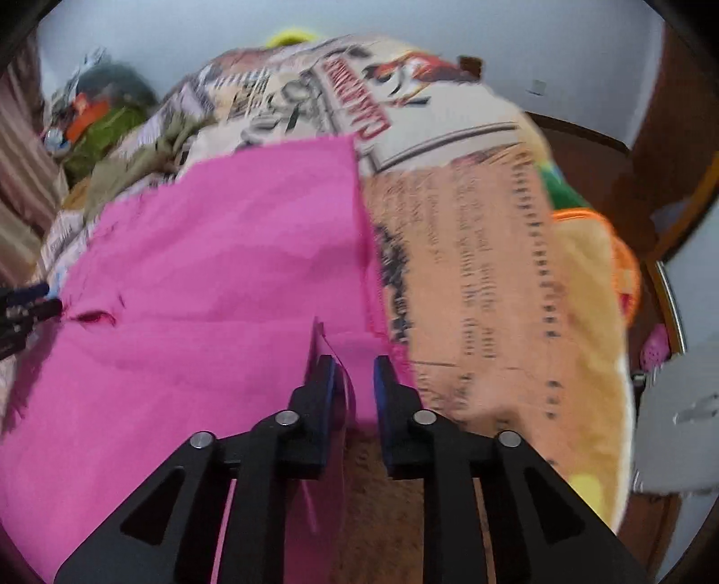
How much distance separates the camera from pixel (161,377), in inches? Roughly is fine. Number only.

5

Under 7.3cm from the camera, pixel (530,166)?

no

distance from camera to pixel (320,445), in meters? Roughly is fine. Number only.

0.07

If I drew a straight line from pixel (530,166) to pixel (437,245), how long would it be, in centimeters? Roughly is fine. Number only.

11

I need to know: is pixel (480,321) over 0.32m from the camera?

no

